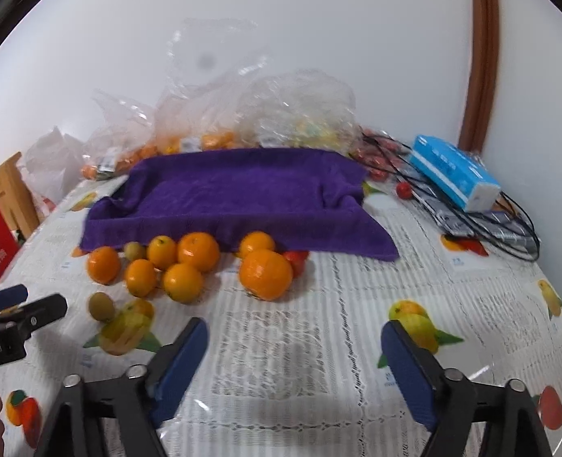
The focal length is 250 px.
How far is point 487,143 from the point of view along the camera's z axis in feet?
1.463

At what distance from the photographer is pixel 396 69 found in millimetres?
452

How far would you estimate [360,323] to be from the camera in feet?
0.606

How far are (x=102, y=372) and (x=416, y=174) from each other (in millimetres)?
486

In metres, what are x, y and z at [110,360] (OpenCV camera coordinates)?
(-0.143, 0.102, 0.147)

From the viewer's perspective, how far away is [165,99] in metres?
0.308

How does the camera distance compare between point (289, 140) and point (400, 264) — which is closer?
point (400, 264)

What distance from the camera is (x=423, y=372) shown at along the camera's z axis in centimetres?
6.3

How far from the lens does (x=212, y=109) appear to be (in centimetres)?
41.1

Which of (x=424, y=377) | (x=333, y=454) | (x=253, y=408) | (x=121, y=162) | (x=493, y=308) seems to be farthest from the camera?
(x=121, y=162)

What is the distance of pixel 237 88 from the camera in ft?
1.249

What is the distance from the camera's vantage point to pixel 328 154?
0.387 m

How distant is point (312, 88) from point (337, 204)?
0.524 feet

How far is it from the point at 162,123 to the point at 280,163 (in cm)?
22.9

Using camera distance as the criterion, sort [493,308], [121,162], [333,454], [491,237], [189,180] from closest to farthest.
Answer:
[333,454], [493,308], [491,237], [189,180], [121,162]

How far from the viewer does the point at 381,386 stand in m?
0.136

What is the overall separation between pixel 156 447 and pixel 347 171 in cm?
38.8

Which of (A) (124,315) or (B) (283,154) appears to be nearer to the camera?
(A) (124,315)

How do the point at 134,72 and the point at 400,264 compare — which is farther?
the point at 134,72

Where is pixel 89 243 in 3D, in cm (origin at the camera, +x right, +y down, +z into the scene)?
(-25.2, 1.2, 25.6)

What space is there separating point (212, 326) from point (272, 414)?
87mm

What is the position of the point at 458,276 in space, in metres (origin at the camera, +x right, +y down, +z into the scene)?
(0.191, 0.047, 0.217)

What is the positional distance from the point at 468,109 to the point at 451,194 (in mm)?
363
